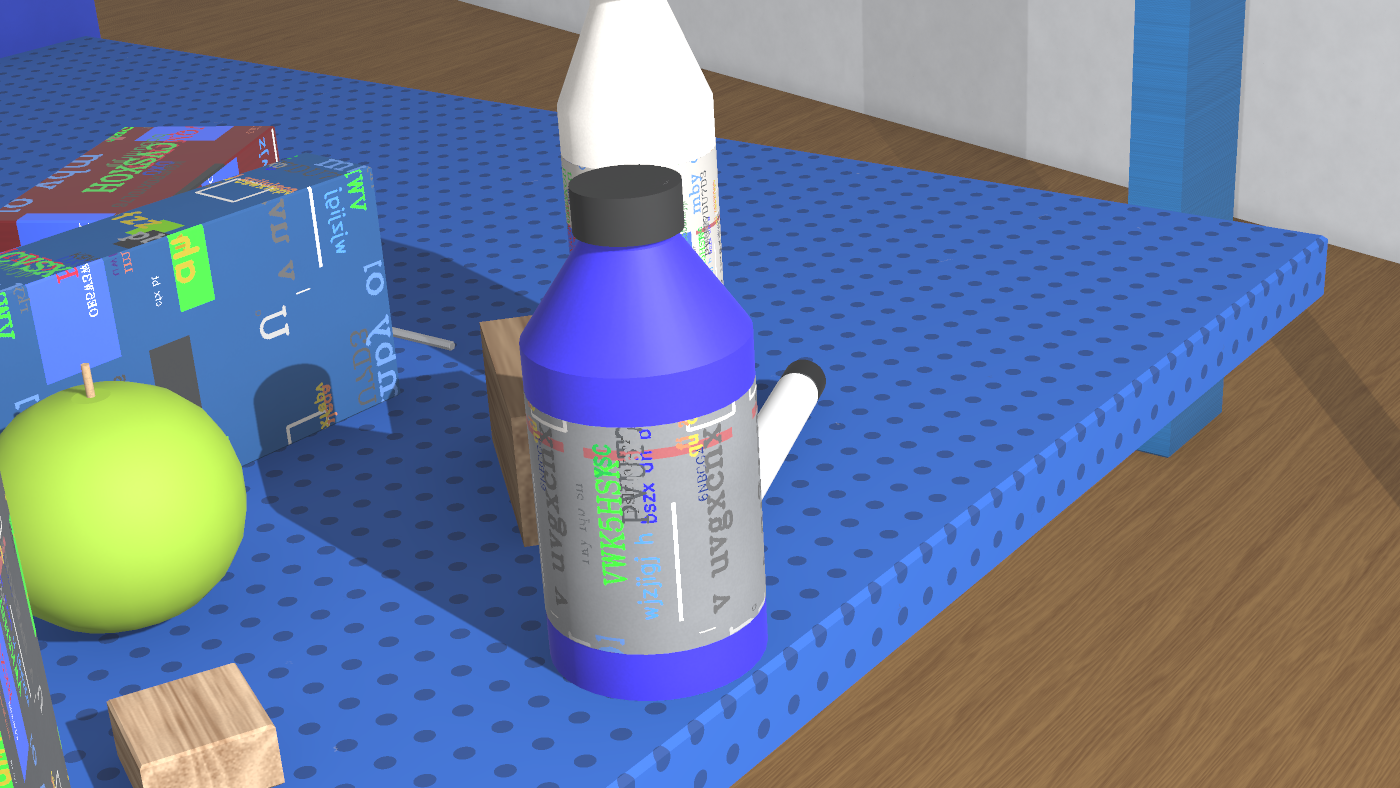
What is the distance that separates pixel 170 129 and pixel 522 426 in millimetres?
298

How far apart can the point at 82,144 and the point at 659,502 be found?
70.0 centimetres

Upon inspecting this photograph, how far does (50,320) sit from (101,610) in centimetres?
10.9

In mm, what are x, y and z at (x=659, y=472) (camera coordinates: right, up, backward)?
(-11, -21, -509)

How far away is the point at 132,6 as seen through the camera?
5.553 m

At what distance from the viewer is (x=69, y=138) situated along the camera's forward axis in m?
1.113

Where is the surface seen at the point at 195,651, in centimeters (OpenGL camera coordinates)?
(-15.0, -7.7, -57.6)

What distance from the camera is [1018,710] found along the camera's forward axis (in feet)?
6.590

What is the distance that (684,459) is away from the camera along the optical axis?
1.672 feet

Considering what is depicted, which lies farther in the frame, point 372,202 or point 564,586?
point 372,202

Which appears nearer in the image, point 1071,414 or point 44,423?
point 44,423

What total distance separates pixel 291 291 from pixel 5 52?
72.9 centimetres

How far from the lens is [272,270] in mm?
682

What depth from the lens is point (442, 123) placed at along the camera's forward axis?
1.098 meters

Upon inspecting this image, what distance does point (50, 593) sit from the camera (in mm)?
556

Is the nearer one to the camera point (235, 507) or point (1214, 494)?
point (235, 507)

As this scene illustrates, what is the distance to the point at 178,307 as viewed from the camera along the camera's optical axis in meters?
0.655
